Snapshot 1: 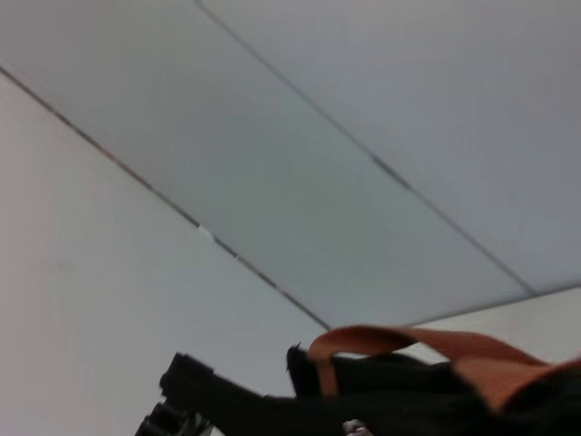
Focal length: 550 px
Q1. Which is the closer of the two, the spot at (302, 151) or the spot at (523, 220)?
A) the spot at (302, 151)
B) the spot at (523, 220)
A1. B) the spot at (523, 220)

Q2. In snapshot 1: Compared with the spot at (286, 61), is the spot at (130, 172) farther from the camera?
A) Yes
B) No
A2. A) Yes

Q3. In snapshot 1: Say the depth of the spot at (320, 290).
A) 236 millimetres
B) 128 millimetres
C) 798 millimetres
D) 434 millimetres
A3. C) 798 millimetres

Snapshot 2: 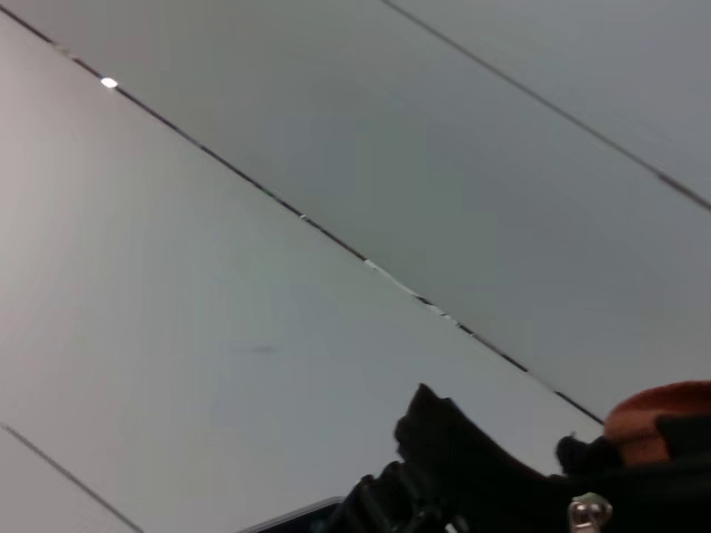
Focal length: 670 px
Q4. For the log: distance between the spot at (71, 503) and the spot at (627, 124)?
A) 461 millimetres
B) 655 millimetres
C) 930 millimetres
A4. B) 655 millimetres

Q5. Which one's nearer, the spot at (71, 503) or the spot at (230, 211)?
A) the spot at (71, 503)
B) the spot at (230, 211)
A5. A) the spot at (71, 503)

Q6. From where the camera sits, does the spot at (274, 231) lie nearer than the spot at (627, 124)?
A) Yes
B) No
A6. B) No

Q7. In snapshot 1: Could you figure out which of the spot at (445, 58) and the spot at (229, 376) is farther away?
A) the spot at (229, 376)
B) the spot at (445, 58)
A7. A) the spot at (229, 376)

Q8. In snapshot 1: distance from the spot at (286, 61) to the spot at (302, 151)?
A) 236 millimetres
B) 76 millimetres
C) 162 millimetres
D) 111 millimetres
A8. D) 111 millimetres

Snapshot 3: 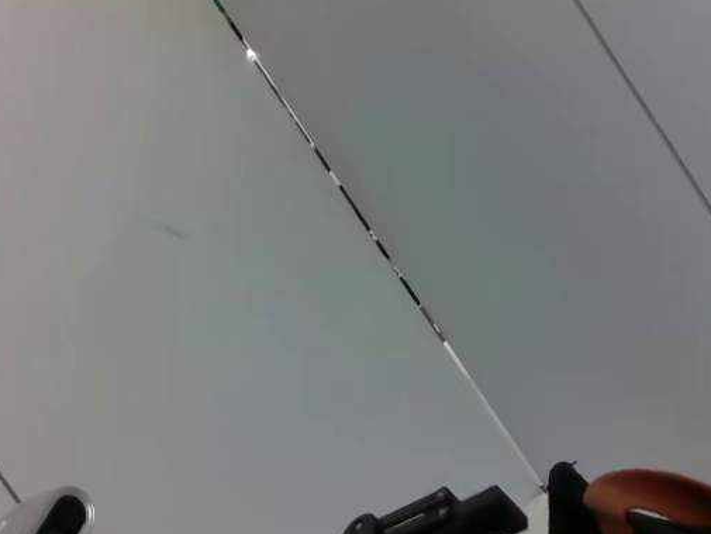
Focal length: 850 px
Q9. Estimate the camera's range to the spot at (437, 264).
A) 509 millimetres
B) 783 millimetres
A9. B) 783 millimetres

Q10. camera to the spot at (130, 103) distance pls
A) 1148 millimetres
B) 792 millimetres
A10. B) 792 millimetres

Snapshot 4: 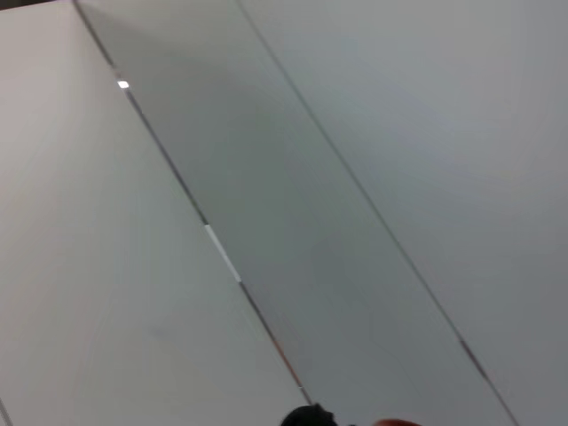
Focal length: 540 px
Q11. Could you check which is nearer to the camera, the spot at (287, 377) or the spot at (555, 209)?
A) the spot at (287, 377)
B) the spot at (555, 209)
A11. B) the spot at (555, 209)

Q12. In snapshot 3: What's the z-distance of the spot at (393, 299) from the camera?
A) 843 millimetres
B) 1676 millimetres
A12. A) 843 millimetres

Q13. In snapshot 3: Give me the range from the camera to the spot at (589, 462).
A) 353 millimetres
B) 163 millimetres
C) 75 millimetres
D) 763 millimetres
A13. D) 763 millimetres

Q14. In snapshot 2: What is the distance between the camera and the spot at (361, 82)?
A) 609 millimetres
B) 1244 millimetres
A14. A) 609 millimetres

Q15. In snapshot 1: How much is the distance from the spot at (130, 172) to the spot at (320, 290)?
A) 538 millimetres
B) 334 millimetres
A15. B) 334 millimetres

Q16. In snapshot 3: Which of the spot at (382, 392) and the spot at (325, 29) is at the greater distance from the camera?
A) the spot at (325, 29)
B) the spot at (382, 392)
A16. B) the spot at (382, 392)

